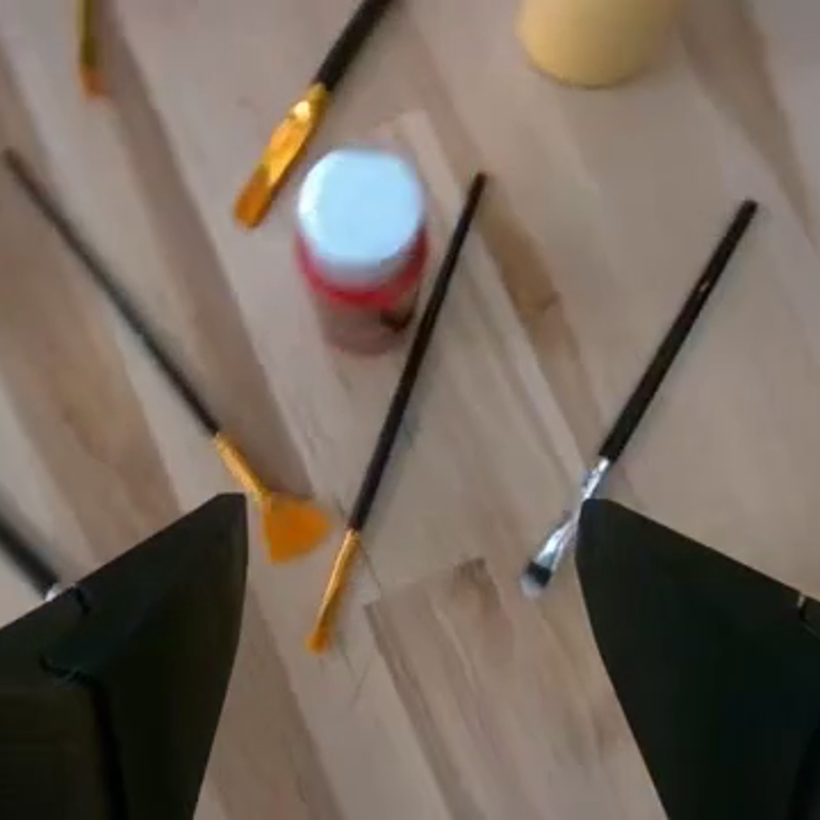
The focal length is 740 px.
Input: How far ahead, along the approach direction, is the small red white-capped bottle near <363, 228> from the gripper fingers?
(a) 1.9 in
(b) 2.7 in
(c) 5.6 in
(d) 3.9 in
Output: (b) 2.7 in
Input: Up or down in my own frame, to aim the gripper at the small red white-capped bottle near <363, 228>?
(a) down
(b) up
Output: (b) up
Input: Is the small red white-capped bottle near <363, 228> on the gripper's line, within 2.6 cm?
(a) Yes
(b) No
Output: (b) No
